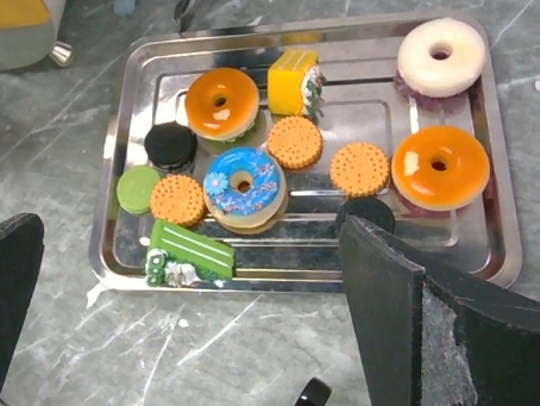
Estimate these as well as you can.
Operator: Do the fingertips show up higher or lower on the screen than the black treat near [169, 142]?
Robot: lower
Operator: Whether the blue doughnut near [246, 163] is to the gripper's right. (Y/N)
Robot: Y
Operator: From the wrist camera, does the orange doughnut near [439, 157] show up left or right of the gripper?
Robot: right
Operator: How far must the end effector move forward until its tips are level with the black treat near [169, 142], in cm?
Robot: 24.4
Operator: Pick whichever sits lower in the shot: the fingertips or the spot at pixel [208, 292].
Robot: the spot at pixel [208, 292]
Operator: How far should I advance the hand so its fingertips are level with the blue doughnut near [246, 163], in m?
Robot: 0.199
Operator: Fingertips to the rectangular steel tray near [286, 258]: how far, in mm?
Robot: 293
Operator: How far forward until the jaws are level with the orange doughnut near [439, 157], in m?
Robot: 0.183
